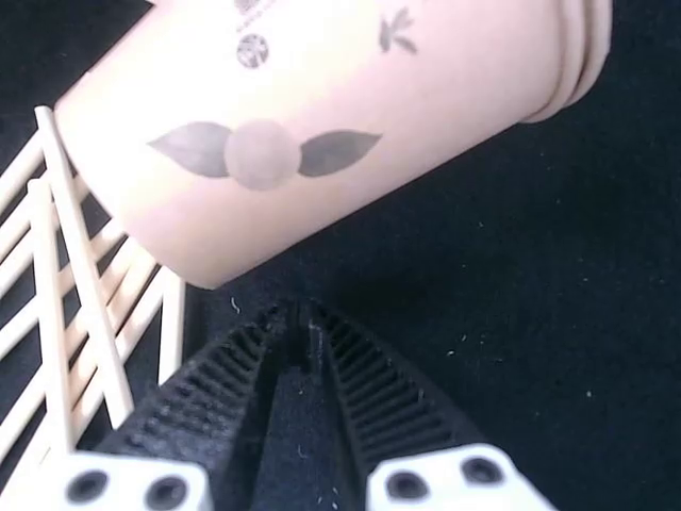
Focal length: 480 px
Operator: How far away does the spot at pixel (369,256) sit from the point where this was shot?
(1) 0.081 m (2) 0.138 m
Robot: (2)
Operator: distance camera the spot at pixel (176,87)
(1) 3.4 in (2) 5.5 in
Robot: (1)
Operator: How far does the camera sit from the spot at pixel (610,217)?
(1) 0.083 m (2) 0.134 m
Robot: (2)
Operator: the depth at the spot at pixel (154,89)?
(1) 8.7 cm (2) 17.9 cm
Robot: (1)
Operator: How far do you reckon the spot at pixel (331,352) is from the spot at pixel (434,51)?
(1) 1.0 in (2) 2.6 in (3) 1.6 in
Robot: (2)
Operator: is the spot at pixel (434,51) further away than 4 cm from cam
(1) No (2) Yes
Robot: (2)
